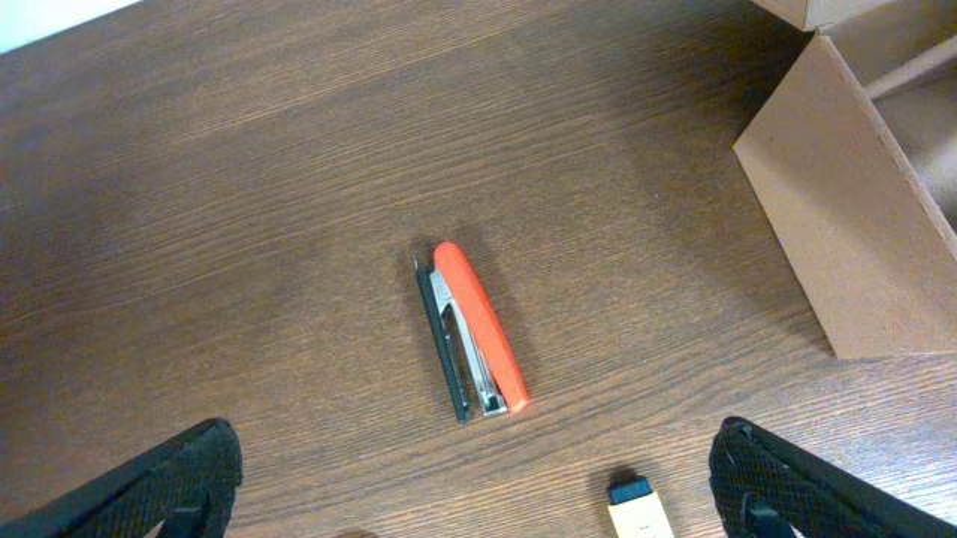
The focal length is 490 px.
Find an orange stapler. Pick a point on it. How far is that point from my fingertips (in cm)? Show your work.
Where the fingertips would meet: pixel (474, 442), depth: about 9.5 cm
Orange stapler: pixel (456, 304), depth: about 27.6 cm
Ahead = object depth - fingertip depth = 27.6 - 9.5 = 18.1 cm
Right of the fingertips: about -1.2 cm
Down from the fingertips: about -1.5 cm
Straight-line distance = sqrt(ahead^2 + right^2 + down^2) = sqrt(18.1^2 + (-1.2)^2 + (-1.5)^2) = 18.2 cm
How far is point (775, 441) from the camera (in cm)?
7.9
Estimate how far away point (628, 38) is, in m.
0.320
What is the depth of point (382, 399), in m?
0.292
